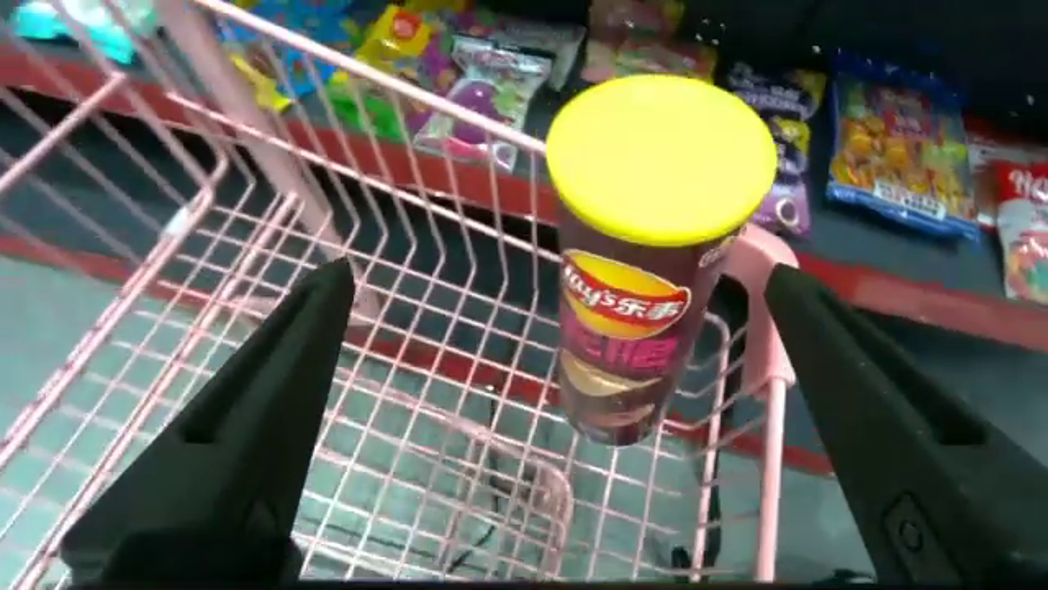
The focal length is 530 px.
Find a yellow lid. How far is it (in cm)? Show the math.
Position in the image: (660, 146)
Edges: (547, 161), (776, 161)
Size in the image = 776 − 547 = 229 px
Actual size ≈ 7.1 cm
Depth = focal length × actual size ÷ size in the image = 530 × 7.1 ÷ 229 = 16.4 cm
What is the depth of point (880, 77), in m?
0.63
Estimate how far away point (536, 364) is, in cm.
88.3
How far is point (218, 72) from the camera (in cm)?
32.9
